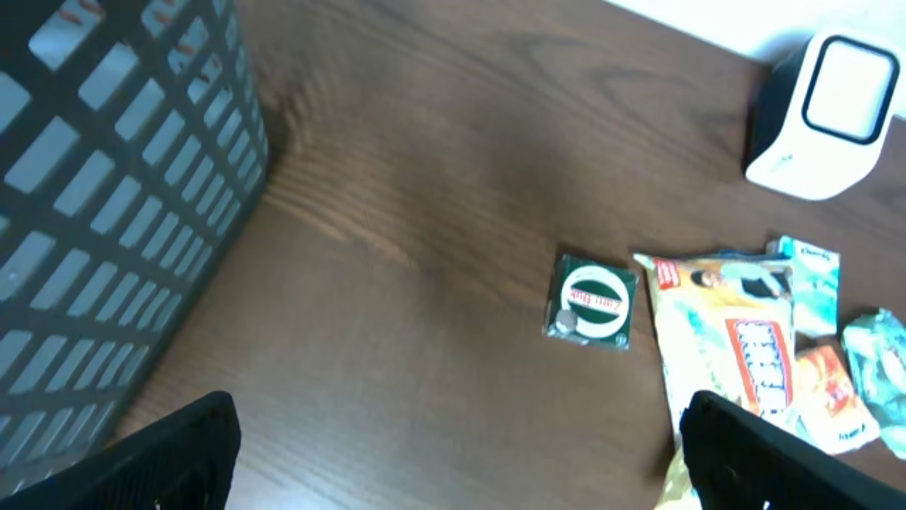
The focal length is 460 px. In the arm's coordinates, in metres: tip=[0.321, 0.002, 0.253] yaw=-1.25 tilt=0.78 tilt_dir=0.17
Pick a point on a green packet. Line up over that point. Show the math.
Green packet: pixel (592, 288)
Spot straight below the gripper: (402, 409)
Offset right in the picture ~ 0.143 m
Offset up in the picture ~ 0.091 m
Picture right, in the arm's axes = (cos(yaw), sin(yaw)) = (cos(-1.25), sin(-1.25)) = (0.315, -0.949)
Picture up, in the arm's axes = (-sin(yaw), cos(yaw)) = (0.949, 0.315)
Move = offset right * picture right + offset up * picture up = 0.143 * (0.315, -0.949) + 0.091 * (0.949, 0.315) = (0.131, -0.107) m
New position = tip + move = (0.321, 0.002) + (0.131, -0.107) = (0.452, -0.105) m
Length of the move = sqrt(0.131**2 + (-0.107)**2) = 0.169 m
Lined up before the move (within 0.02 m)? 0.169 >= 0.02, so no
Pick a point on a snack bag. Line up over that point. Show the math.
Snack bag: pixel (838, 424)
Spot straight below the gripper: (402, 409)
Offset right in the picture ~ 0.331 m
Offset up in the picture ~ -0.009 m
Picture right, in the arm's axes = (cos(yaw), sin(yaw)) = (cos(-1.25), sin(-1.25)) = (0.315, -0.949)
Picture up, in the arm's axes = (-sin(yaw), cos(yaw)) = (0.949, 0.315)
Move = offset right * picture right + offset up * picture up = 0.331 * (0.315, -0.949) + (-0.009) * (0.949, 0.315) = (0.096, -0.317) m
New position = tip + move = (0.321, 0.002) + (0.096, -0.317) = (0.417, -0.315) m
Length of the move = sqrt(0.096**2 + (-0.317)**2) = 0.331 m
Lined up before the move (within 0.02 m)? 0.331 >= 0.02, so no
